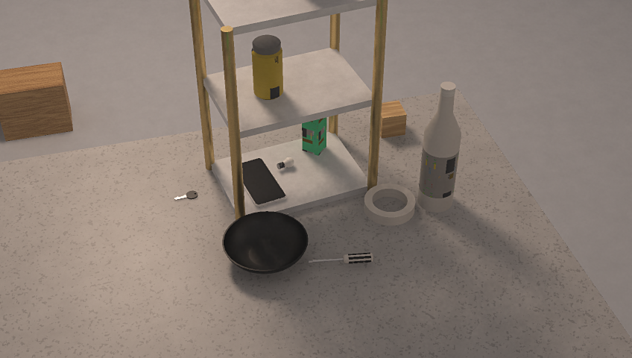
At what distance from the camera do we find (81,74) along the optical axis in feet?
12.156

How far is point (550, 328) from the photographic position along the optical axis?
1.675m

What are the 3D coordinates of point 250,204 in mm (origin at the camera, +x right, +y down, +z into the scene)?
(-141, 55, 1916)

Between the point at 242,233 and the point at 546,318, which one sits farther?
the point at 242,233

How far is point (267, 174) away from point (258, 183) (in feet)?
0.117

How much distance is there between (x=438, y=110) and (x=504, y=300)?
0.395m

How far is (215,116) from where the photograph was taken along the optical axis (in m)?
3.478

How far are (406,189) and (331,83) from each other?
28.8 cm

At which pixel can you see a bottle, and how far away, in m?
(440, 154), 1.821 m

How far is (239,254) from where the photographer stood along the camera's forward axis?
181.3cm

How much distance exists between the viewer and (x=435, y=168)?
1.847 m

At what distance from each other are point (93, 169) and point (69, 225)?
7.34 inches

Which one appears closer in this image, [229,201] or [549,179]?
[229,201]

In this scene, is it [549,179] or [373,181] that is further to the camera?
[549,179]

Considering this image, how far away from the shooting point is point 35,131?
336.0 centimetres

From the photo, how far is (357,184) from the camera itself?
1968 mm

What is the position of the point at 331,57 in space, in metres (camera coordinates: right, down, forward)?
(0.033, -0.262, 1.935)

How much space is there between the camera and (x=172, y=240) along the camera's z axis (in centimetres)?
185.5
